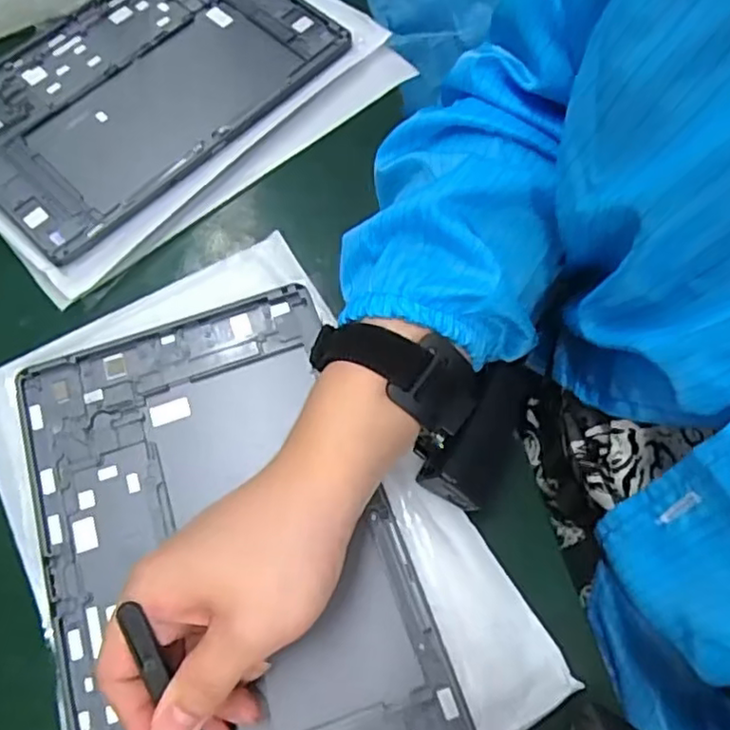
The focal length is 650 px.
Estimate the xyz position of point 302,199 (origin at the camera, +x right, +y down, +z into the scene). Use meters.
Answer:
(-0.041, -0.106, 0.415)

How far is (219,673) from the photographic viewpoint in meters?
0.243

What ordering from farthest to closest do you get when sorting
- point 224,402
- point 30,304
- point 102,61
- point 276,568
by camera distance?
1. point 102,61
2. point 30,304
3. point 224,402
4. point 276,568

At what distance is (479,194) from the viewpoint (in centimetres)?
28.4

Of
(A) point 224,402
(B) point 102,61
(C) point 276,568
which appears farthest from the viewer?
(B) point 102,61

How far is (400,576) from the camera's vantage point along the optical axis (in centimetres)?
31.3

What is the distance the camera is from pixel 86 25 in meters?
0.459

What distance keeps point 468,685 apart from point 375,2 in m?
0.662

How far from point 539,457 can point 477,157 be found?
0.683 feet

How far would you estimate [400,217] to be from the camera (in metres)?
0.294

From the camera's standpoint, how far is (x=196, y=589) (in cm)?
24.4

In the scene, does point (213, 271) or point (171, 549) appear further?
point (213, 271)

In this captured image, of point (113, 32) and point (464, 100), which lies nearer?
point (464, 100)

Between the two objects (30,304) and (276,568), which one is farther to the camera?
(30,304)

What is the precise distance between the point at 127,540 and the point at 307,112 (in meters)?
0.291

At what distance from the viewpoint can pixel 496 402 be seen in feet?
1.073

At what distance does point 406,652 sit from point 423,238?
0.617 feet

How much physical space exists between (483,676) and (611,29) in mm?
264

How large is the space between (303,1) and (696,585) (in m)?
0.441

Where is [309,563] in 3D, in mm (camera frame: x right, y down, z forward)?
(-21, 75, 248)

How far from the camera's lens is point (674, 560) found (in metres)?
0.272

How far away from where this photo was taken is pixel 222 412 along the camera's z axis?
34.8cm

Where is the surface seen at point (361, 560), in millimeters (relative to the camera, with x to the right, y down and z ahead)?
(-2, 94, 316)
